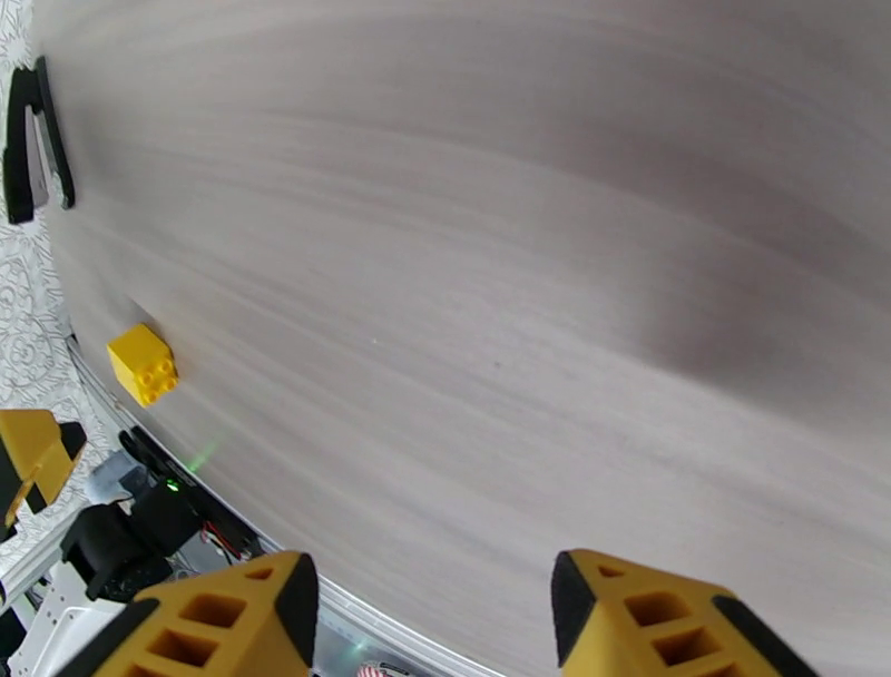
- How far forward, along the gripper's axis, is the yellow brick near 140,357 from the tips of the jaws, in mm? Number only.
= 155
- Looking down from my wrist, is the yellow brick near 140,357 off to my left?
= yes
